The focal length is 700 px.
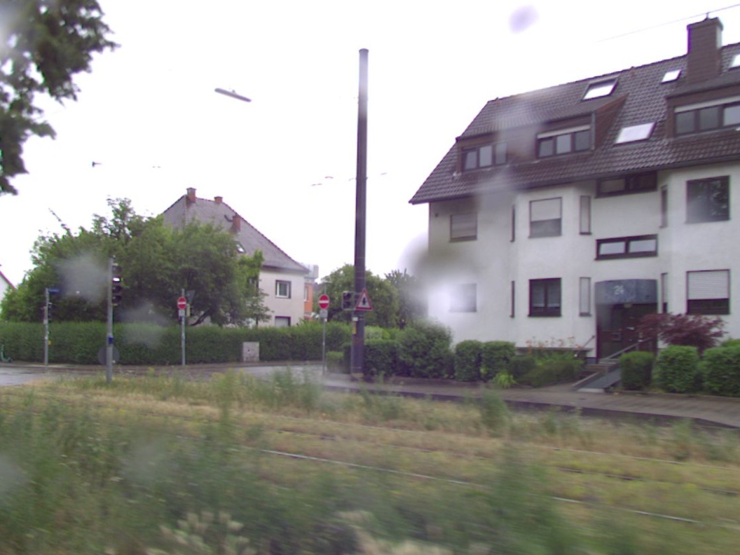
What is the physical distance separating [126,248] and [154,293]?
10.1 ft

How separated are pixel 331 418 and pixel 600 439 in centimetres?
488

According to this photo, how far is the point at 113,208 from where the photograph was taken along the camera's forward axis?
1458 inches

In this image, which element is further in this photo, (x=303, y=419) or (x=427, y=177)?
(x=427, y=177)

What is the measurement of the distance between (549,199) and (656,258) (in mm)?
4099

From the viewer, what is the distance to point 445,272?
1117 inches

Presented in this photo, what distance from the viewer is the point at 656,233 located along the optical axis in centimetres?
2348

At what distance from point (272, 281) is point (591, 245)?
34.7 meters

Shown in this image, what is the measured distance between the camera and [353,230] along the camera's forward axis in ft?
79.1

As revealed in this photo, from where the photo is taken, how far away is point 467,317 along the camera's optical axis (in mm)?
27627

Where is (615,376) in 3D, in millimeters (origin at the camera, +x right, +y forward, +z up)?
(7260, 21066, -2883)

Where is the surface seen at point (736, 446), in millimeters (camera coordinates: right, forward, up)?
(4689, 9146, -2119)

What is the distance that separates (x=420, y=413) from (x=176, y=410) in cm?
485

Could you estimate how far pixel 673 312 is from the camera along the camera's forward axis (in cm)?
2080

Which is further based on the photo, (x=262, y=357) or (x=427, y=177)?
(x=262, y=357)

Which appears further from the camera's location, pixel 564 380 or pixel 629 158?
pixel 629 158

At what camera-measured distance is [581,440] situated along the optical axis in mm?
10048

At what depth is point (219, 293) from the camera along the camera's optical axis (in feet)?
122

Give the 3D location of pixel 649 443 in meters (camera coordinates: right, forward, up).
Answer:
(3.77, 9.60, -2.20)

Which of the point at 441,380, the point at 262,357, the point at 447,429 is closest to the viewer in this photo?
the point at 447,429

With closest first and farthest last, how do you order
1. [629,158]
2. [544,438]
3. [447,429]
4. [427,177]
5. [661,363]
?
[544,438], [447,429], [661,363], [629,158], [427,177]

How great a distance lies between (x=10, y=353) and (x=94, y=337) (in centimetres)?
856

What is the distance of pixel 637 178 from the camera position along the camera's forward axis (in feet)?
93.9
